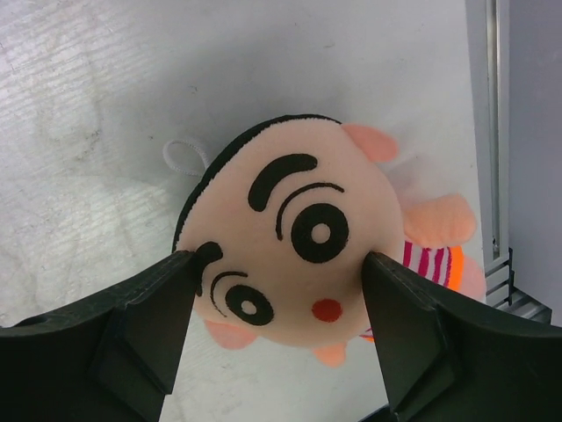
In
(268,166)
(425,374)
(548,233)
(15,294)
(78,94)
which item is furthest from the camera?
(548,233)

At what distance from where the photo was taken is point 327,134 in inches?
5.51

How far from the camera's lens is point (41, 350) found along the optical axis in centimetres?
5.7

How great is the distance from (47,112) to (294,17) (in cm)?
12.8

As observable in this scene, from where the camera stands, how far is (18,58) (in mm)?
146

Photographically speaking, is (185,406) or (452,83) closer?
(452,83)

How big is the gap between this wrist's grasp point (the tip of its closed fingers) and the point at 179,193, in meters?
0.075

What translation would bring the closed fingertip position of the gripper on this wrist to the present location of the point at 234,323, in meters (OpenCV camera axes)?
(-0.016, 0.031, 0.002)

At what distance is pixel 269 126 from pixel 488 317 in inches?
4.08

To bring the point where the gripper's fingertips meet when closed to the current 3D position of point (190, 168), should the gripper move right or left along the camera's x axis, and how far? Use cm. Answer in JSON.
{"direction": "left", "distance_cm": 4.6}

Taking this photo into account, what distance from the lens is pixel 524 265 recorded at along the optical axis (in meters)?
0.352

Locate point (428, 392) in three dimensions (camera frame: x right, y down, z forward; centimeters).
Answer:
(3.7, 4.5, 8.4)

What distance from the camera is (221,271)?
0.137m

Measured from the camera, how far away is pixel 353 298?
138mm

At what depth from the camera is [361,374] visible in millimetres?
328

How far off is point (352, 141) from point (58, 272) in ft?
0.567

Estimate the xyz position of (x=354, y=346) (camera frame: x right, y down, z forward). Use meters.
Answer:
(0.067, 0.122, 0.306)

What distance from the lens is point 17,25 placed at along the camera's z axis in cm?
14.2

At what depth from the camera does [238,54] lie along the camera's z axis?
6.85 inches

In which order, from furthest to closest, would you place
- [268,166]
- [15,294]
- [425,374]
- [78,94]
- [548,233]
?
[548,233], [15,294], [78,94], [268,166], [425,374]

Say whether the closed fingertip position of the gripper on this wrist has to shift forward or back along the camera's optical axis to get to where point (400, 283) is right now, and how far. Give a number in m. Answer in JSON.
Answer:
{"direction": "back", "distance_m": 0.047}

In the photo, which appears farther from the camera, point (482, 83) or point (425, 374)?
point (482, 83)

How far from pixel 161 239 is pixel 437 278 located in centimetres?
15.7

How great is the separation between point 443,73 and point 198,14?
15.3 centimetres

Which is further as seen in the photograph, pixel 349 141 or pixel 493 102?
pixel 493 102

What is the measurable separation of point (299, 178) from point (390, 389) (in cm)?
7.9

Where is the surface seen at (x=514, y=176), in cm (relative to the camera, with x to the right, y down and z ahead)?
(21.3, -3.0, 30.9)
